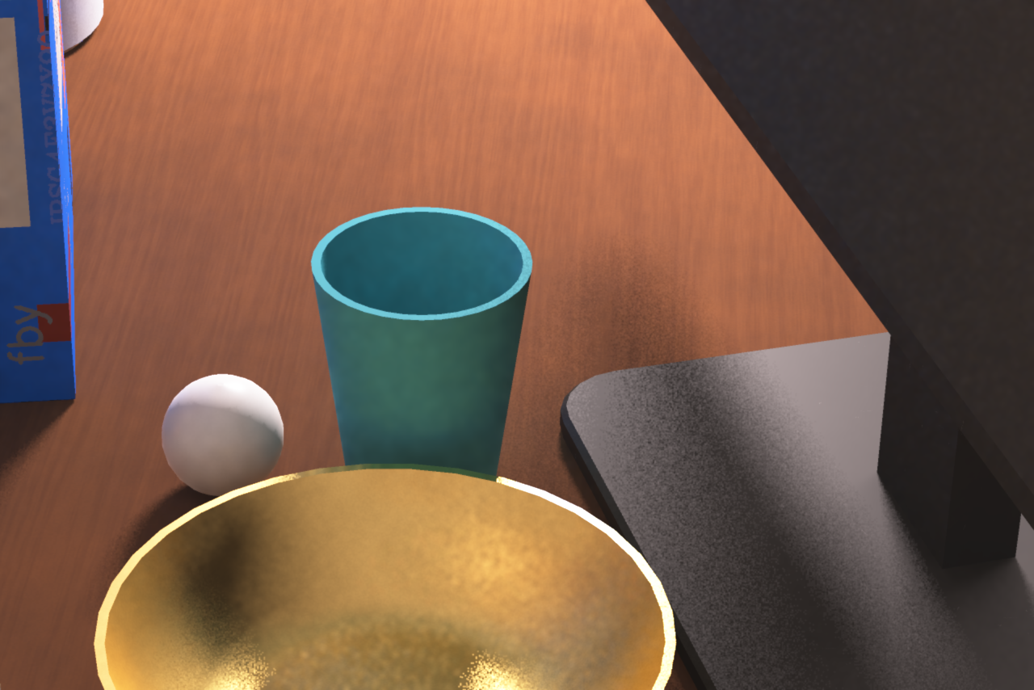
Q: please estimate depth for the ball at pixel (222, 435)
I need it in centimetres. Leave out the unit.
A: 96.3
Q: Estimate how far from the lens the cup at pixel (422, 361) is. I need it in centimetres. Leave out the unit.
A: 93.6
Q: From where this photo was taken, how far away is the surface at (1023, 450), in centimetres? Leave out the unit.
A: 84.6
